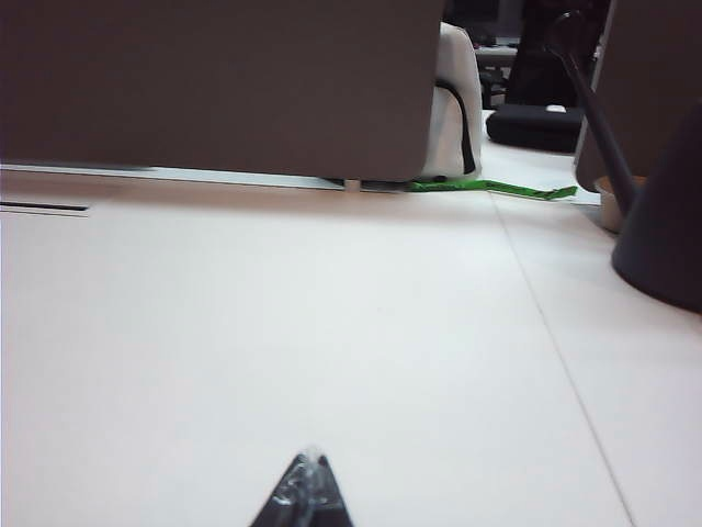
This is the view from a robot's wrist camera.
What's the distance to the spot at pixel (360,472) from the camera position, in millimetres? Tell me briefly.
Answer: Along the camera's viewing axis, the spot at pixel (360,472) is 284 mm out.
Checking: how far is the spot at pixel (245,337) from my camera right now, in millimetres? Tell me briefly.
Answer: Looking through the camera, the spot at pixel (245,337) is about 396 mm away.
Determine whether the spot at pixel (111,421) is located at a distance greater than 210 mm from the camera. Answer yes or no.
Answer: yes
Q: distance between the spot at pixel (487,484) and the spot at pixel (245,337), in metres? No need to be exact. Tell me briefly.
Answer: Going straight from the spot at pixel (487,484) to the spot at pixel (245,337) covers 0.21 m.
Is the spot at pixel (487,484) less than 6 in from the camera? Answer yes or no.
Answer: no
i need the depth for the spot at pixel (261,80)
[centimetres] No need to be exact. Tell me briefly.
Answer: In this image, the depth of the spot at pixel (261,80) is roughly 65 cm.
